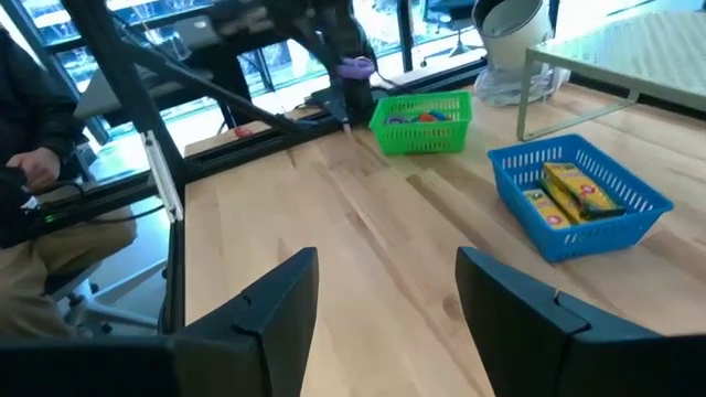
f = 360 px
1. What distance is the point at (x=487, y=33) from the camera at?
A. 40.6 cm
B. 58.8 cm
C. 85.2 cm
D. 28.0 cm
B
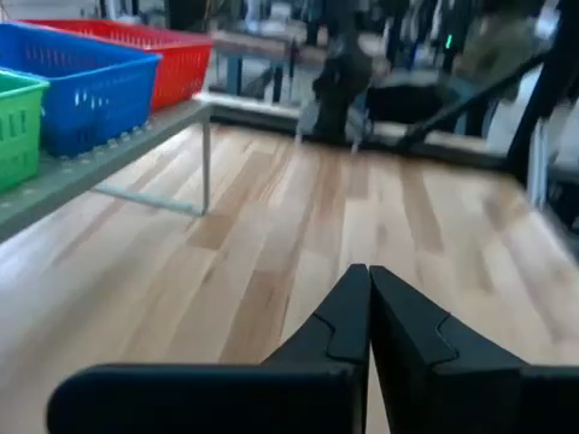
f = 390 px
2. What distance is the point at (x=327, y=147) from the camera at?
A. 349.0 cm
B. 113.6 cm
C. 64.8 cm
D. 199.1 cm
C
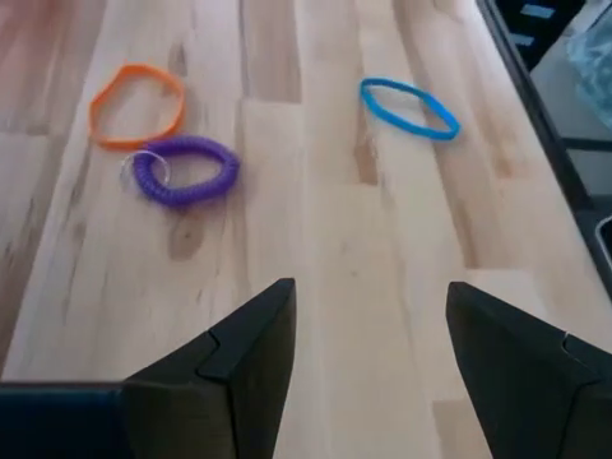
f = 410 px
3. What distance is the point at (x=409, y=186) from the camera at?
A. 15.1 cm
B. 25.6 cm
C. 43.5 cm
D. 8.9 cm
B
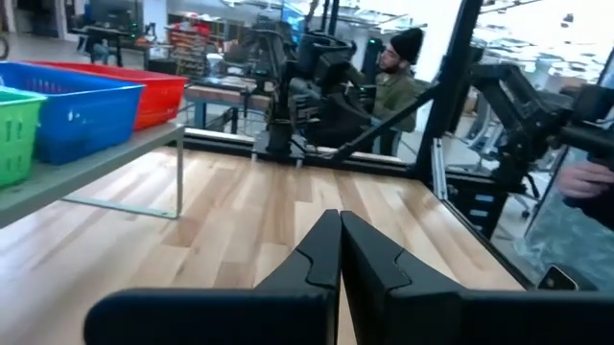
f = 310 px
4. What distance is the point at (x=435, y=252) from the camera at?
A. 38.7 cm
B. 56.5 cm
A
